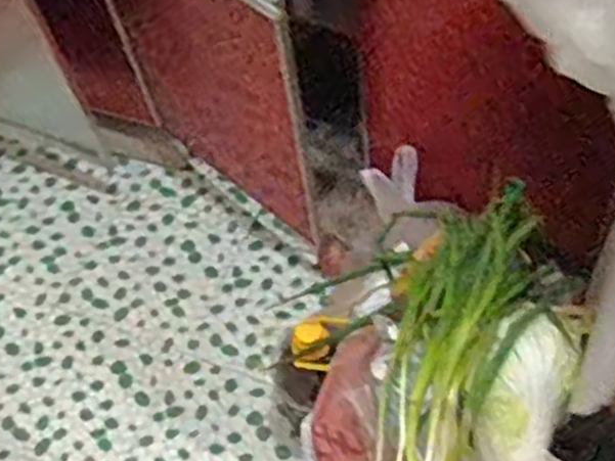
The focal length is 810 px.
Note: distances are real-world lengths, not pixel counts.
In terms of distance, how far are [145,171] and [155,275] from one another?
27.4 centimetres

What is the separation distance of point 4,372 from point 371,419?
0.941 meters

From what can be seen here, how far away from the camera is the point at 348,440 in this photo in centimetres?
101.9

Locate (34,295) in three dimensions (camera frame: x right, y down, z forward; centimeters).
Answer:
(-56.6, 14.1, 172.6)

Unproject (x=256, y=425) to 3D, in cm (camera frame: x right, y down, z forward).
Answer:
(-9.3, 36.2, 147.7)

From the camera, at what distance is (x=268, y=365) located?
1511mm

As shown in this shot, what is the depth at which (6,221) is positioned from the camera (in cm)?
183.7

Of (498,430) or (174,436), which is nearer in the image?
(498,430)

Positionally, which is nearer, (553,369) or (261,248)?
(553,369)

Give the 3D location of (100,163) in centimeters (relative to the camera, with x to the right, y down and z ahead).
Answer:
(-45.2, -14.3, 185.0)

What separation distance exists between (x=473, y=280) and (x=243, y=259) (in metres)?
0.745

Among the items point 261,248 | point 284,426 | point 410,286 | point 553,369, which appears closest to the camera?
point 553,369

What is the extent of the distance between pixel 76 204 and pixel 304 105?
1.890 feet

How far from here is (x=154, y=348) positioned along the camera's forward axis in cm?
161.2

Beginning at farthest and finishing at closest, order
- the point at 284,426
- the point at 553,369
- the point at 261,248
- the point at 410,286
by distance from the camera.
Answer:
the point at 261,248 → the point at 284,426 → the point at 410,286 → the point at 553,369

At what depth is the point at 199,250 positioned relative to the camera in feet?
5.578

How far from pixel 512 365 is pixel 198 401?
29.88 inches

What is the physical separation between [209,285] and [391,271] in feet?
1.754

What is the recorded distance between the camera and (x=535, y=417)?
36.86 inches

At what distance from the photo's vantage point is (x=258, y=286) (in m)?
1.640

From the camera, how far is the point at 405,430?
3.223ft

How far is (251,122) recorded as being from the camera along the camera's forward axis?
1709mm

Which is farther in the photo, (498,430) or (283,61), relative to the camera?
(283,61)
